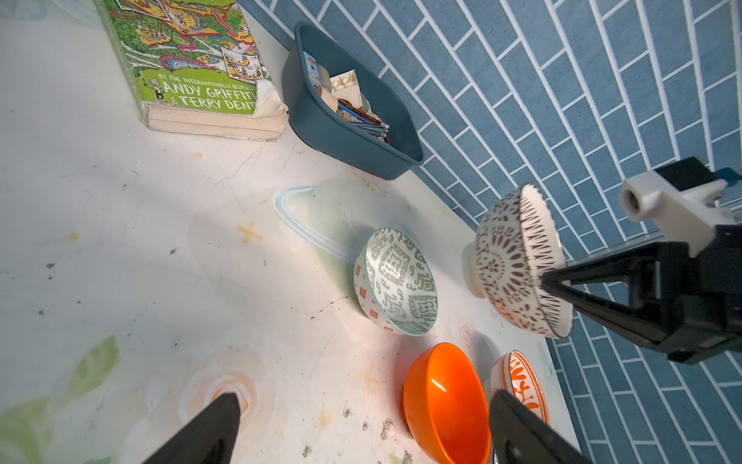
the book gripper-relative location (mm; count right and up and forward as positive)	[-149, 108, 215]
